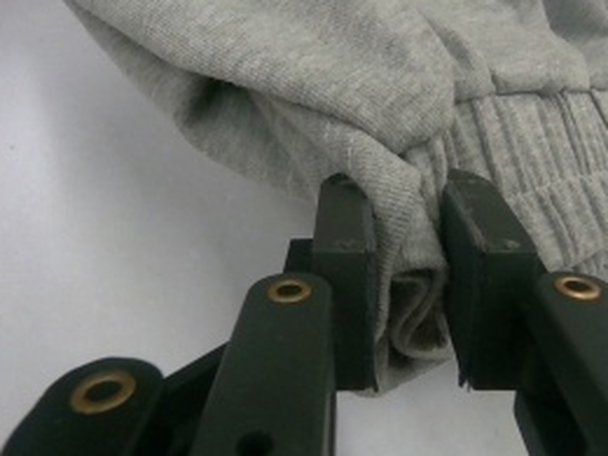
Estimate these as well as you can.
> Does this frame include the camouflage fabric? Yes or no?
no
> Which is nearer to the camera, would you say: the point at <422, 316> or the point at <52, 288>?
point at <422, 316>
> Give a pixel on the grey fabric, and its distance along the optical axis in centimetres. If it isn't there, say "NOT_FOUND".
<387, 66>, 10.2 centimeters
